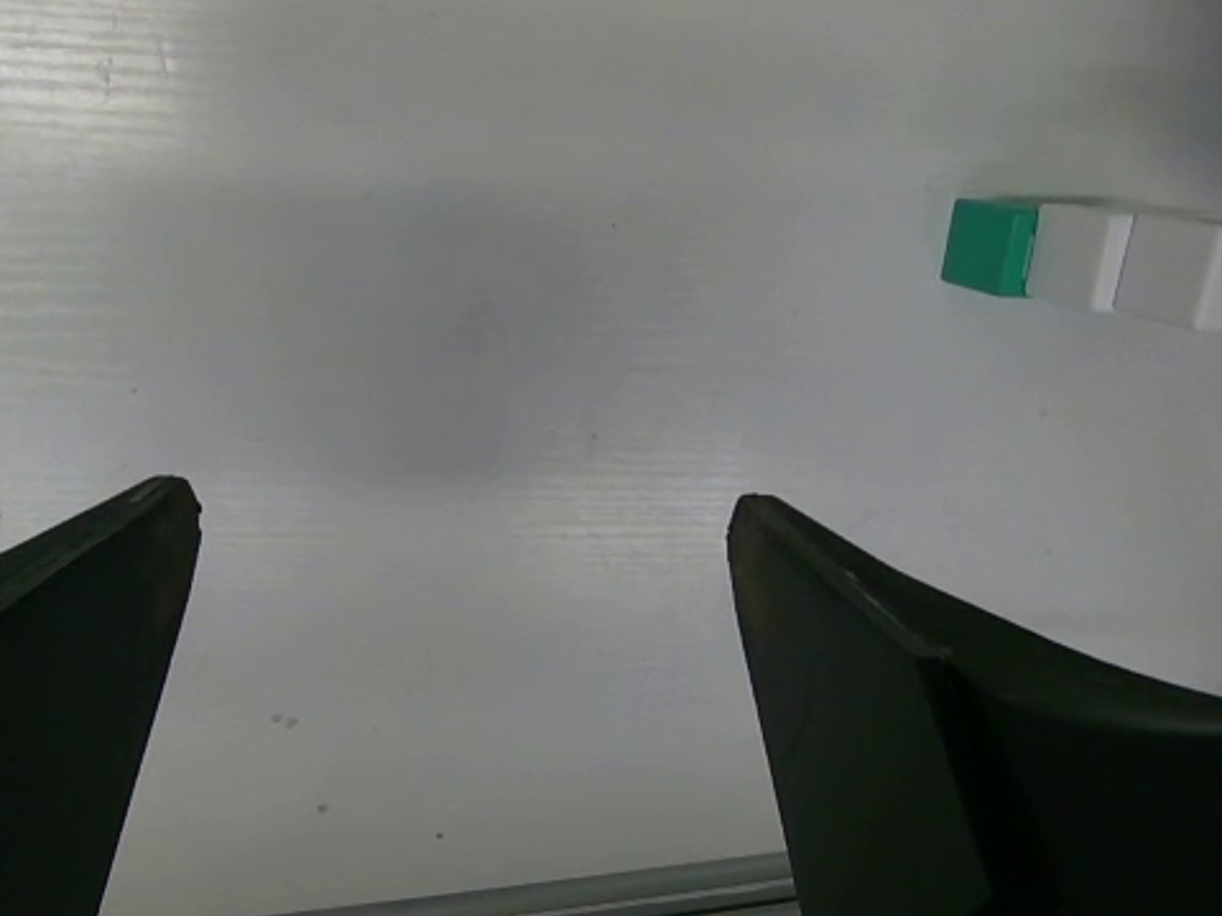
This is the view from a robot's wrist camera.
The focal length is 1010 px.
If I'm facing the camera, should I look to my left or right of the white cube at pixel (1192, 271) to find the green cube at pixel (993, 233)? Return JSON.
=> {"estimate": "right"}
Seen from the camera, does reaching the white cube at pixel (1192, 271) from its left put the hand between the green cube at pixel (993, 233) and the white cube at pixel (1192, 271)? Return JSON.
=> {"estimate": "yes"}
